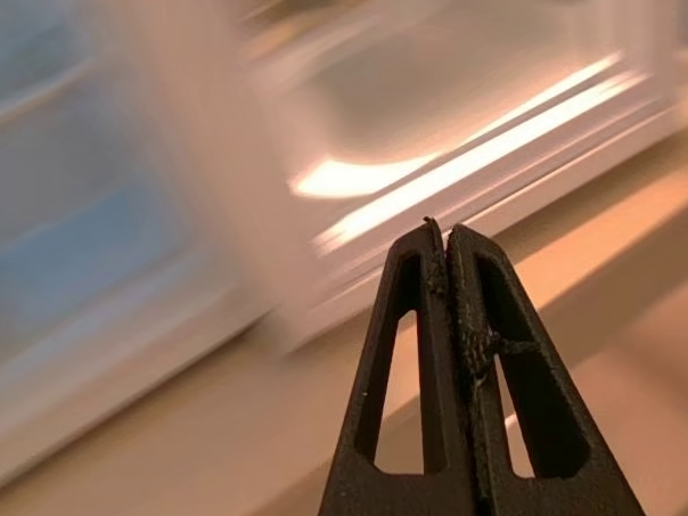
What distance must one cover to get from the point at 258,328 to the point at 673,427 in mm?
668

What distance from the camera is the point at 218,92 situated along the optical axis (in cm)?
41.4

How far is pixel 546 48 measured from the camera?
700 mm

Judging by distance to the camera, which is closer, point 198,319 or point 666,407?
point 198,319

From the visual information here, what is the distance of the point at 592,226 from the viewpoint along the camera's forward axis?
55.5 centimetres

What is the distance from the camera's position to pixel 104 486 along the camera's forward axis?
1.609 feet

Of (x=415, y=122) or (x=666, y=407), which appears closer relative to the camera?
(x=415, y=122)

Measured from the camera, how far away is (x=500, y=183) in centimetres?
53.6

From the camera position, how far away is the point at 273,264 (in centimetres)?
48.5

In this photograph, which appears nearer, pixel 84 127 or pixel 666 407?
pixel 84 127

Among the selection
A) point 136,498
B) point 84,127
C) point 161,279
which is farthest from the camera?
point 84,127

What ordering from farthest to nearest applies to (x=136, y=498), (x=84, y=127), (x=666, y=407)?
(x=666, y=407)
(x=84, y=127)
(x=136, y=498)

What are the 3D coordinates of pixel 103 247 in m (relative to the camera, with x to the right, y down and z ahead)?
(-0.191, -0.008, 0.603)

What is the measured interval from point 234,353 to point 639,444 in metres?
0.647

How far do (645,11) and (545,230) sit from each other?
171 mm

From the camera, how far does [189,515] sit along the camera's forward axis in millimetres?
458

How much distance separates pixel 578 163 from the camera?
55.2 cm

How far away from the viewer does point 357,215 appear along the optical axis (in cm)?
51.7

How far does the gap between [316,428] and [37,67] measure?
1.192 ft

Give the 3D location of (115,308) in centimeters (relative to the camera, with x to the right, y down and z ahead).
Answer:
(-16.5, 3.7, 54.6)

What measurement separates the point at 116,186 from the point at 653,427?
0.745 meters

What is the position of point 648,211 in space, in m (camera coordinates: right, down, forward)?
(0.232, -0.035, 0.552)

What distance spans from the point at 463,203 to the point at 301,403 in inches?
7.14
